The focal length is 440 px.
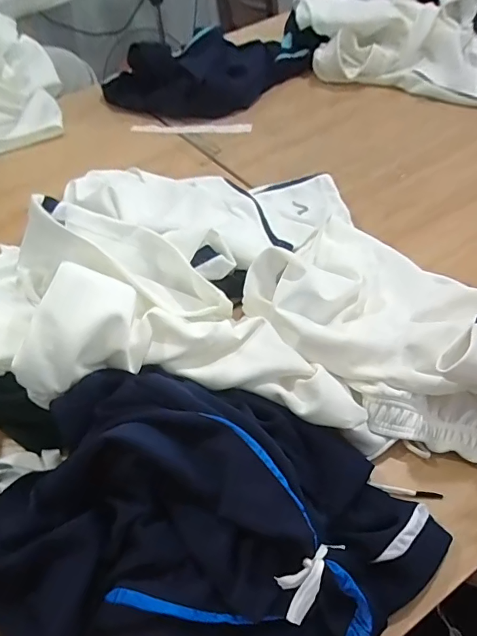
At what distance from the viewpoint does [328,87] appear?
1.035 meters

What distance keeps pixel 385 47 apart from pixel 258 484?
0.968 m

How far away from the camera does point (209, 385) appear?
1.531 feet

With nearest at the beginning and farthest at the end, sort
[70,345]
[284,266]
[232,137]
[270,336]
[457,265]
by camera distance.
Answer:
[70,345] → [270,336] → [284,266] → [457,265] → [232,137]

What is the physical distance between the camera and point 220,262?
0.583 meters

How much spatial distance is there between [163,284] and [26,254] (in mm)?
160

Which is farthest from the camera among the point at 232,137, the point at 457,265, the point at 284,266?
the point at 232,137

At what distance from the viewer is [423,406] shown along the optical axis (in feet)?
1.515

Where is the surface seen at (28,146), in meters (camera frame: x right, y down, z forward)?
(-0.424, -0.318, 0.978)

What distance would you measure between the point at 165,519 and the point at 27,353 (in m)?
0.200

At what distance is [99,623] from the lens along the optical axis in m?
0.314

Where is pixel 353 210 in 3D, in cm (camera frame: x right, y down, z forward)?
(17.6, -14.9, 73.4)

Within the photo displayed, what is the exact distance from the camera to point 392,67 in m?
1.013

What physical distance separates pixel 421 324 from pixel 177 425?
30.1cm

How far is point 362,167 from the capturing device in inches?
32.71

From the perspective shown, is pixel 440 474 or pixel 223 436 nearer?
pixel 223 436

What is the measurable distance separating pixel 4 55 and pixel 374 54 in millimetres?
781

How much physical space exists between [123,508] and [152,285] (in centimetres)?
26.9

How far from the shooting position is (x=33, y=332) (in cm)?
41.1

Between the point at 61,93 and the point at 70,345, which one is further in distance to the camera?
the point at 61,93

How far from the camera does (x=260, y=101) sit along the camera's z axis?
3.321ft

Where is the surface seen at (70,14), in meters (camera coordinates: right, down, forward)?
(-0.820, -1.397, 2.511)

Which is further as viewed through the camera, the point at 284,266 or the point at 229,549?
the point at 284,266
